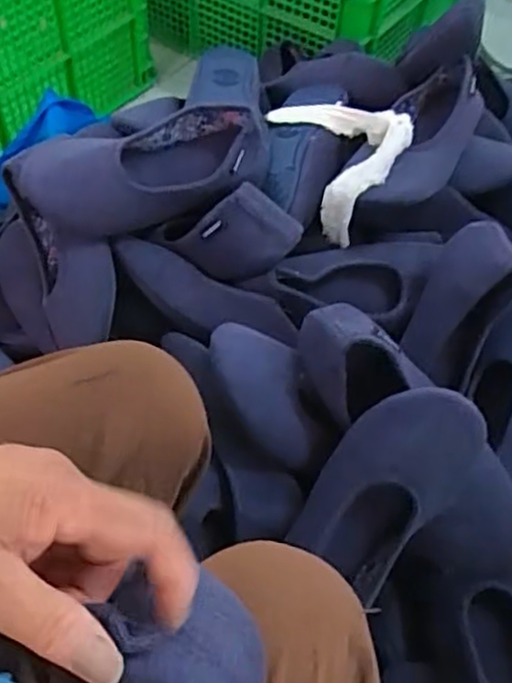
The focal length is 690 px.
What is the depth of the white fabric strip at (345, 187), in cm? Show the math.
Opposite edges: (267, 122), (413, 122)
True size across the line of sight: about 15.9 cm
Size in pixels = 413 - 267 = 146 px
Depth = focal length * true size / size in pixels = 690 * 15.9 / 146 = 75.1 cm
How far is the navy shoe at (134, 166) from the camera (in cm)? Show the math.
Opposite edges: (12, 201), (263, 142)
True size across the line of sight: about 25.5 cm
Size in pixels = sqrt((263 - 12)^2 + (201 - 142)^2) = 258 px
Depth = focal length * true size / size in pixels = 690 * 25.5 / 258 = 68.2 cm
